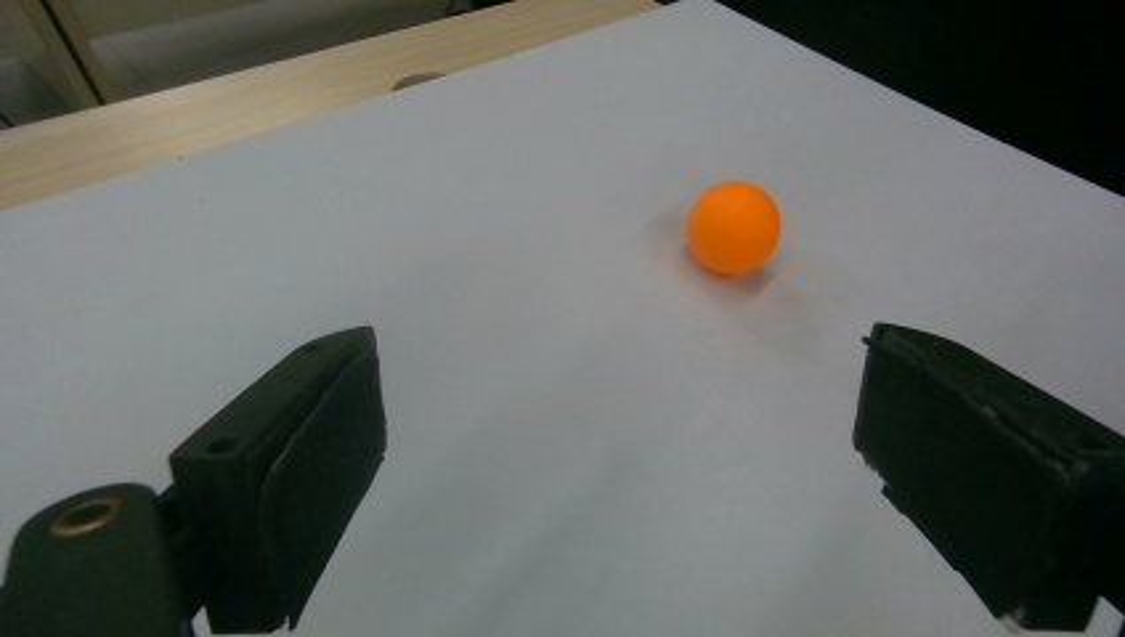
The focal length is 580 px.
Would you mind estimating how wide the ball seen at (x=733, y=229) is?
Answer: Side to side, the width of the ball seen at (x=733, y=229) is about 1.5 inches.
